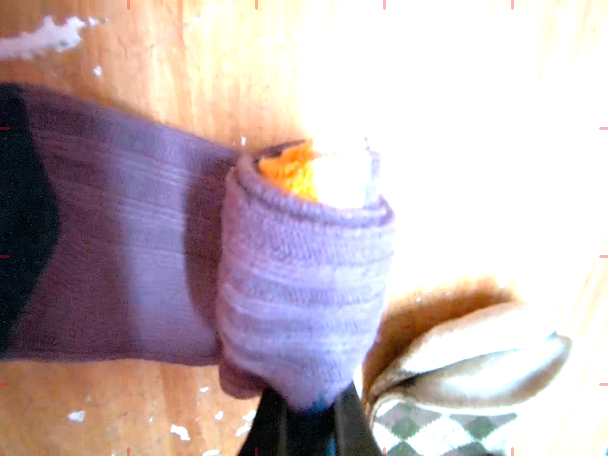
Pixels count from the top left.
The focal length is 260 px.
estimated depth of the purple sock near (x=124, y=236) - 9.1 cm
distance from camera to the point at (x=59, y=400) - 11.3 cm
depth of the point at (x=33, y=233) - 8.7 cm
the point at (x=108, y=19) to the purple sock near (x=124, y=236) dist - 6.3 cm
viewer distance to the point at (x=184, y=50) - 7.9 cm
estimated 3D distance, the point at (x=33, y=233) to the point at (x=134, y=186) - 3.7 cm
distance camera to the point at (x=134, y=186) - 8.7 cm
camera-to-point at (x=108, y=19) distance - 7.4 cm
